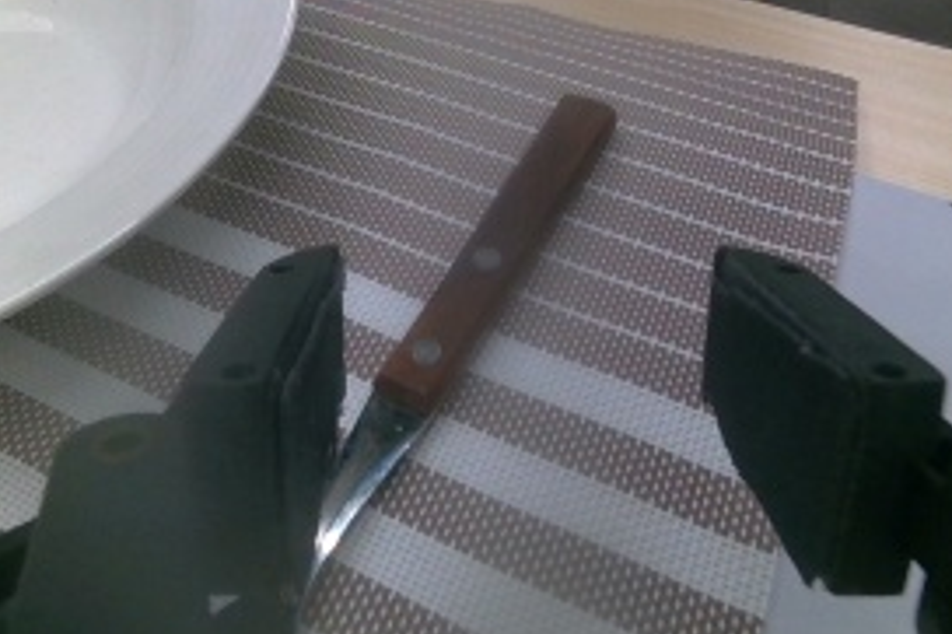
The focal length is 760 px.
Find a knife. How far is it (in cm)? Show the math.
Location: (418, 369)
Opposite edges: (417, 316), (467, 349)
Span in the image = sqrt((467 - 417)**2 + (349 - 316)**2) = 60 px
Actual span ~ 1.2 cm
Depth = focal length * actual span / span in the image = 760 * 1.2 / 60 = 15.2 cm
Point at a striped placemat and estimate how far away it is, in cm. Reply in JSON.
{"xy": [558, 548], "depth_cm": 13.3}
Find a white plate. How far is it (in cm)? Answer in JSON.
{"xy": [8, 5], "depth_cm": 22.8}
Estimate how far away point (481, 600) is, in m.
0.128
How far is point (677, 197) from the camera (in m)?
0.187
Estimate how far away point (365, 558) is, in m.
0.132
